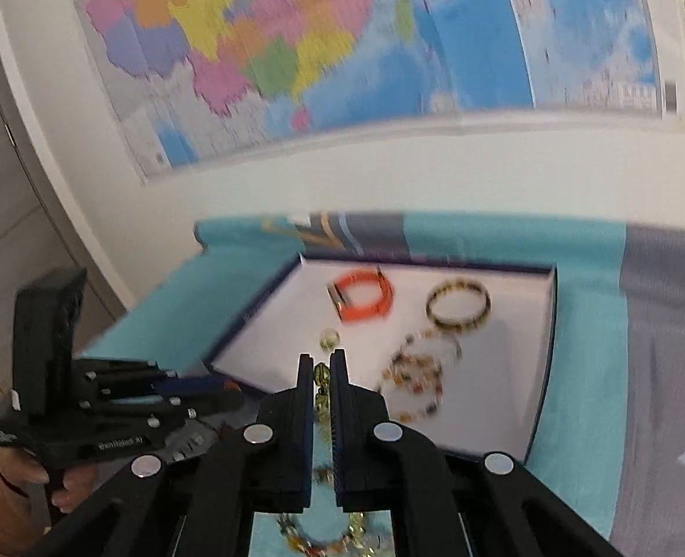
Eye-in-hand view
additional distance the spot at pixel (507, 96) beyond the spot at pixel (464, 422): 46 mm
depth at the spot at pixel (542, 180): 310 mm
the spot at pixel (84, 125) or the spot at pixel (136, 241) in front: the spot at pixel (84, 125)
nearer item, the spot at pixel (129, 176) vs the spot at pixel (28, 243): the spot at pixel (129, 176)
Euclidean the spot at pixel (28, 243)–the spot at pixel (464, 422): 1532 mm
